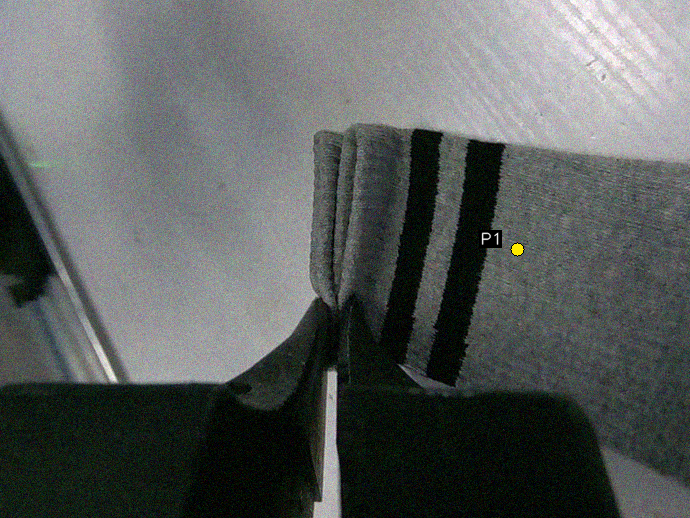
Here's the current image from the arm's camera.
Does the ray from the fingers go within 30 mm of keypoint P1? no
